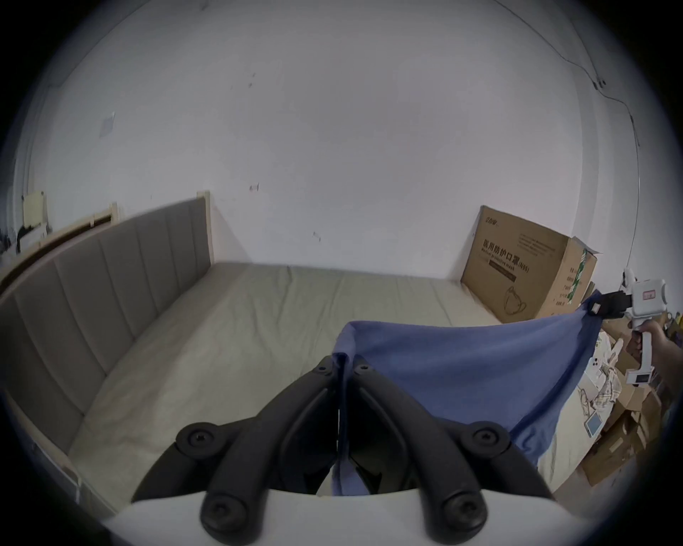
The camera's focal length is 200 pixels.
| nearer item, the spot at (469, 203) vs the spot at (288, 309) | the spot at (288, 309) |
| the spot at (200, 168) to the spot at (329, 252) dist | 0.836 metres |
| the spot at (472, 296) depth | 0.969 metres |
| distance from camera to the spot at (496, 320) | 0.779 metres |
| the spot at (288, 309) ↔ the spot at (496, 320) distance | 0.945 metres |
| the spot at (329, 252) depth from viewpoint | 1.045 metres |
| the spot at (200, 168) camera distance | 0.781 metres |
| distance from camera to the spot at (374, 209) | 0.962 metres |
